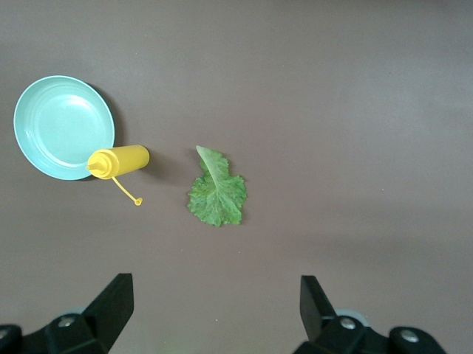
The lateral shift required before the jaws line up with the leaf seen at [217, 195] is 0.026 m left.
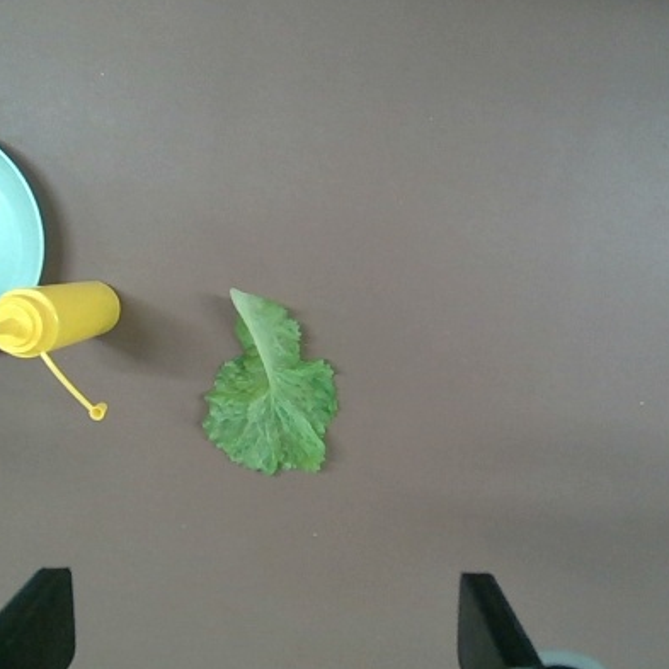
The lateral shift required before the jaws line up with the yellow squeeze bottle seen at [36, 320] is 0.171 m left.
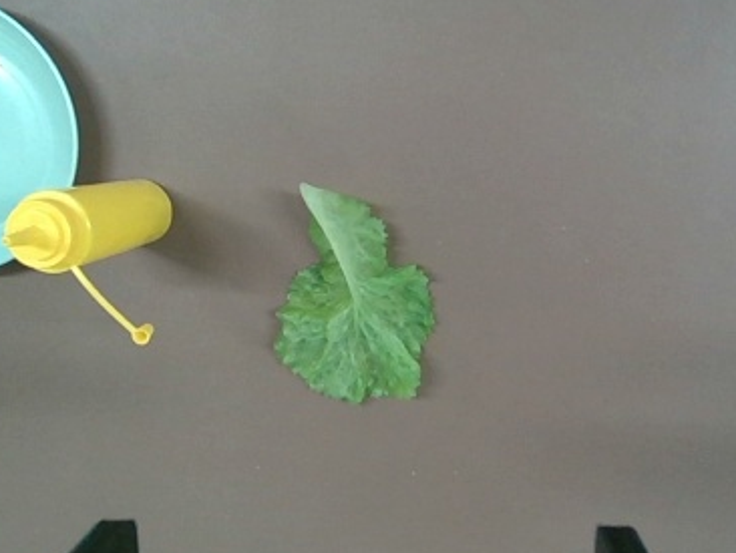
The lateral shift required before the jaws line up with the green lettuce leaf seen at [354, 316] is 0.036 m left.
